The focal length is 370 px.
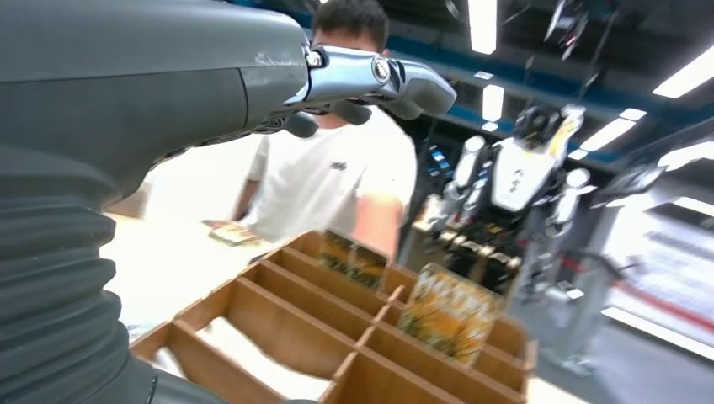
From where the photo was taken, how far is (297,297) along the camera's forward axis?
0.892ft

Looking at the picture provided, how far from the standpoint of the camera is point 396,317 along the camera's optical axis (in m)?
0.268

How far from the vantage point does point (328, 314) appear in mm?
262

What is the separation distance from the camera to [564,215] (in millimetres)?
1908

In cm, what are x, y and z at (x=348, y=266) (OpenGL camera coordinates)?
(-0.6, -4.8, -28.2)

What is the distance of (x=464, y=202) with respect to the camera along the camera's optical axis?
7.019 ft

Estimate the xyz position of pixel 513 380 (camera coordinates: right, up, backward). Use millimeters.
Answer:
(101, -114, -233)

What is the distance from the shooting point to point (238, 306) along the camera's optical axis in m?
0.259

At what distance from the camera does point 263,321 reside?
9.86 inches

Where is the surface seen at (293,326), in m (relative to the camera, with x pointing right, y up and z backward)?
(-0.042, -0.081, -0.241)

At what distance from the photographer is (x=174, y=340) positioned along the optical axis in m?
0.210

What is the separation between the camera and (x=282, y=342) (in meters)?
0.245
